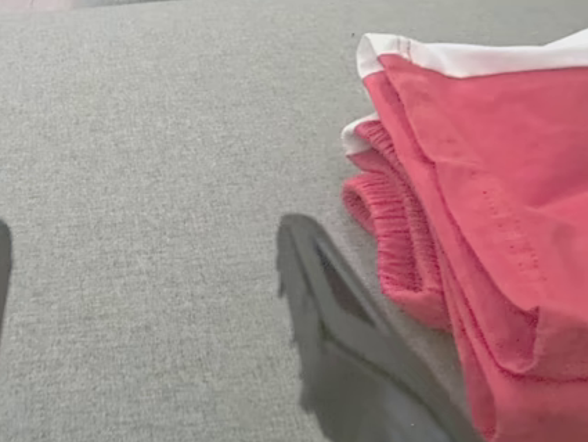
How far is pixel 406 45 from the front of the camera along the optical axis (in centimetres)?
27.7

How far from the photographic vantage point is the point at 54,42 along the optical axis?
0.406 meters

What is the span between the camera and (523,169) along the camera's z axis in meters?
0.272

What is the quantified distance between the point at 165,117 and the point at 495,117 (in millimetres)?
149

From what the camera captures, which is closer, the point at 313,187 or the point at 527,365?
the point at 527,365

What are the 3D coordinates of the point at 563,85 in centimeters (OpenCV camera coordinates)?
(9.7, -5.1, 27.3)

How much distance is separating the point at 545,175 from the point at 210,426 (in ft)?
0.492

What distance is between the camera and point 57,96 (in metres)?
0.343

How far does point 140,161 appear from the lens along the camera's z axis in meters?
0.303

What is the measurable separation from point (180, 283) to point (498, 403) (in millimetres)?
108

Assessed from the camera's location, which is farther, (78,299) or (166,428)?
(78,299)

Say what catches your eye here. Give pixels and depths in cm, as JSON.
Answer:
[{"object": "folded garment", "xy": [583, 233], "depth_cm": 24.0}]

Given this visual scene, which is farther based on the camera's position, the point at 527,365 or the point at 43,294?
the point at 43,294

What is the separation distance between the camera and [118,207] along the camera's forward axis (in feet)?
0.912

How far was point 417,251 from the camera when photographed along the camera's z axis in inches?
9.67

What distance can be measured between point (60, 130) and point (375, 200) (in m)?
0.156

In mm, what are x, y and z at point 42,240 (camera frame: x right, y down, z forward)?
(-99, 9, 260)

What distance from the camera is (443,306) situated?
23.6cm
